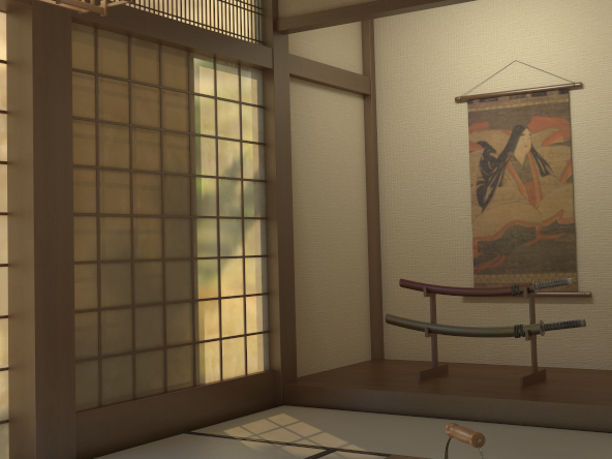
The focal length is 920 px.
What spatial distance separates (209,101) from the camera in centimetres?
566

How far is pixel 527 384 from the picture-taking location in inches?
225

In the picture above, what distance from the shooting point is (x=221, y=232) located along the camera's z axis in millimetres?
5730

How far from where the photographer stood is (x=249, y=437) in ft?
16.4

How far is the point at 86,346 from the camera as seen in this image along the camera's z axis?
475cm

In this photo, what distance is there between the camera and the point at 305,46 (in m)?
6.59

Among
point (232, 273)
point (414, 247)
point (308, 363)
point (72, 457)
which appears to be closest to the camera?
point (72, 457)

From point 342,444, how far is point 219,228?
161 centimetres

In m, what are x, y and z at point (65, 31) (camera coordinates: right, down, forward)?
(-1.21, -0.99, 4.56)

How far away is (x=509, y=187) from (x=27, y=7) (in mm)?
3722

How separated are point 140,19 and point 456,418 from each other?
2.92 meters

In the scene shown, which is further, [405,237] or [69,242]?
[405,237]

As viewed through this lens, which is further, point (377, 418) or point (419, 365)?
point (419, 365)

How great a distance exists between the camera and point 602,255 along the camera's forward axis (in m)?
6.35

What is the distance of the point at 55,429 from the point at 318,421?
5.32 ft

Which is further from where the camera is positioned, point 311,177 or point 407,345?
point 407,345

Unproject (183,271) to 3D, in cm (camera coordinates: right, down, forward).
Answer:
(-72, 25, 541)

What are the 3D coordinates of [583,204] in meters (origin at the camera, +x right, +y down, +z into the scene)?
(1.94, -0.18, 6.42)

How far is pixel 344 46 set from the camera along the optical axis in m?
7.07

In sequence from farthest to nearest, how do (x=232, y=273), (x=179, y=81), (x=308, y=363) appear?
(x=308, y=363)
(x=232, y=273)
(x=179, y=81)

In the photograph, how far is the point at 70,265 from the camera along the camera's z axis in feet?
14.9

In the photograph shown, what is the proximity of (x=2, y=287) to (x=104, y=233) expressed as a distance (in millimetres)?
645

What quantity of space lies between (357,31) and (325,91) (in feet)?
2.47
